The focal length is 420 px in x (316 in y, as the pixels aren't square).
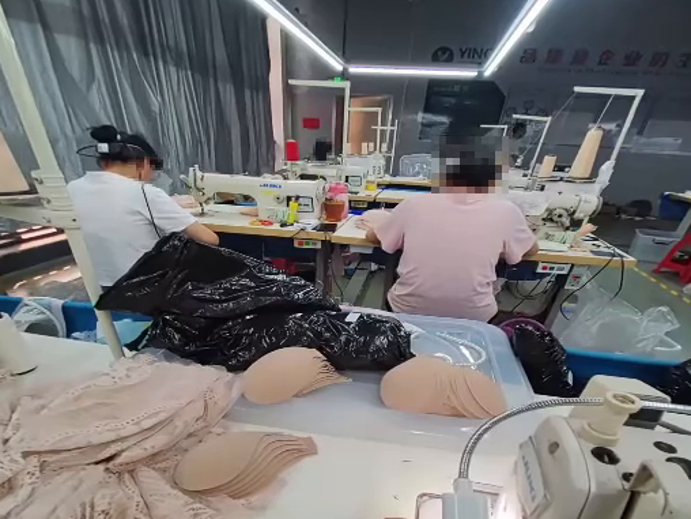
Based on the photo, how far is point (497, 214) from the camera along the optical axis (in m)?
1.233

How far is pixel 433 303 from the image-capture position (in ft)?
4.118

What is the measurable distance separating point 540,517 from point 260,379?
14.36 inches

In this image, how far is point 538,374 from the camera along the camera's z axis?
59.6 cm

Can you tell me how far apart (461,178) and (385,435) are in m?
1.221

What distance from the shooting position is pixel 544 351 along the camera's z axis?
0.613 m

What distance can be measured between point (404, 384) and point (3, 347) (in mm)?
522

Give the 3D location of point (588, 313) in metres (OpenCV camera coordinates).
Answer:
(0.975, 0.288, 1.666)

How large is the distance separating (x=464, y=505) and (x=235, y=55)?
535.2 centimetres

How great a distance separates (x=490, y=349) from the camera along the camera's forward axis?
2.156ft

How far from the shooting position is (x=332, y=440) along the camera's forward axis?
426 mm

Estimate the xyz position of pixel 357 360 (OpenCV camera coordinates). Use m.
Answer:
(0.016, 0.180, 0.540)

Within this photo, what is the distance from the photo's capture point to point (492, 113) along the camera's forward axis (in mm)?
5452

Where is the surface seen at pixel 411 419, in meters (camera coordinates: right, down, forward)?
(0.082, 0.259, 0.476)

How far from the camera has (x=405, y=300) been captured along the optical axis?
130.8cm

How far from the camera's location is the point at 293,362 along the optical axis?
0.506 metres

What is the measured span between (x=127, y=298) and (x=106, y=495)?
0.302 metres
